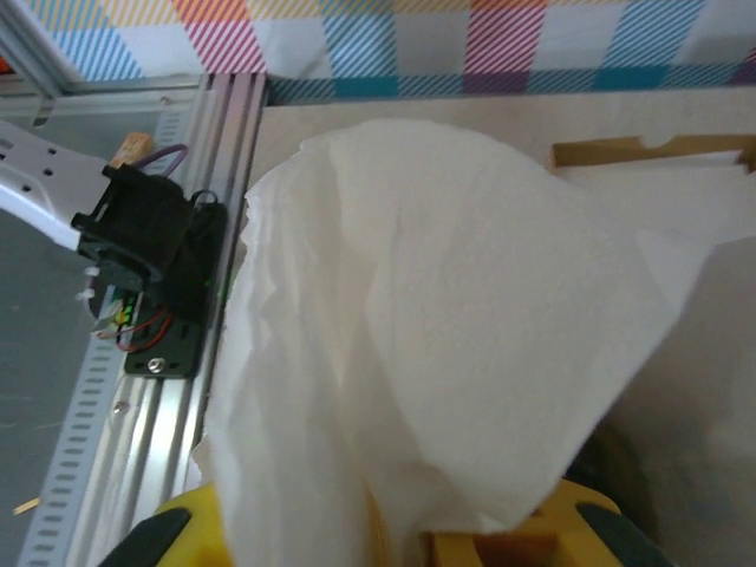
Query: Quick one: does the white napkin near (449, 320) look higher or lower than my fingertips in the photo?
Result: Higher.
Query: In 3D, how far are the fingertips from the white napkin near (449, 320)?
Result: 4.0 cm.
